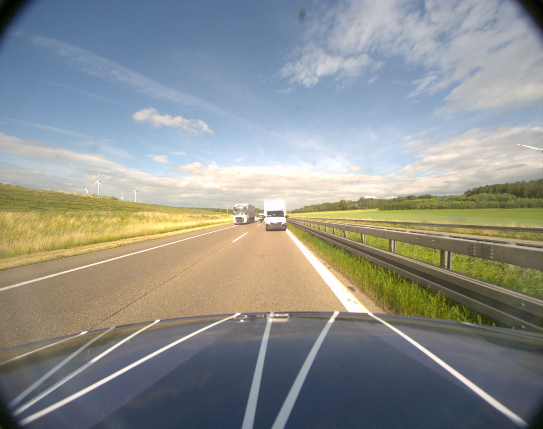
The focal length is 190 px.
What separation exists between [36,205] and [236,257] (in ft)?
143

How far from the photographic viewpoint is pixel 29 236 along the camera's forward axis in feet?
45.1

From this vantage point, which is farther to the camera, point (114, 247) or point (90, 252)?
point (114, 247)

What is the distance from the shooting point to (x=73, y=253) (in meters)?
10.4

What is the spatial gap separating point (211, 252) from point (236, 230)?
1220 centimetres

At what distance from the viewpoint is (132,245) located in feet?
40.6

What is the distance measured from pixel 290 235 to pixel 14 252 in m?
15.5

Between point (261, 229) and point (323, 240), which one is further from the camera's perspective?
point (261, 229)

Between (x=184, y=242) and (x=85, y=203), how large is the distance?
52.4 metres

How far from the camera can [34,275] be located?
6.17 metres

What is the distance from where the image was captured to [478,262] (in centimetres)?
218

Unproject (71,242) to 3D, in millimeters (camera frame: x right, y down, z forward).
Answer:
(-12950, 1685, 12310)

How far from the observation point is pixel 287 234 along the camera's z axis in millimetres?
15895

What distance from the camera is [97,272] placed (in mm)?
6259

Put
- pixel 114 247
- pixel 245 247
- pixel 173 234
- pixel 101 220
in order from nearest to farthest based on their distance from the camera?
1. pixel 245 247
2. pixel 114 247
3. pixel 173 234
4. pixel 101 220

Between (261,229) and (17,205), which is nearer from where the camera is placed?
(261,229)

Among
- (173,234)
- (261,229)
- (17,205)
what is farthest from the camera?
(17,205)

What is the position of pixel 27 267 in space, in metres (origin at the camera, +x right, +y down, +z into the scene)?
(-9.36, 1.93, 7.27)

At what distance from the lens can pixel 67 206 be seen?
117ft

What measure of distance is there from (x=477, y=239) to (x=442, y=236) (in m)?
2.12

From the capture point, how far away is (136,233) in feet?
56.7

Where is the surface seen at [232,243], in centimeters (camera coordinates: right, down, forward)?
(-244, 163, 1143)

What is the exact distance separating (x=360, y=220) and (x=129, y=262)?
35534 mm
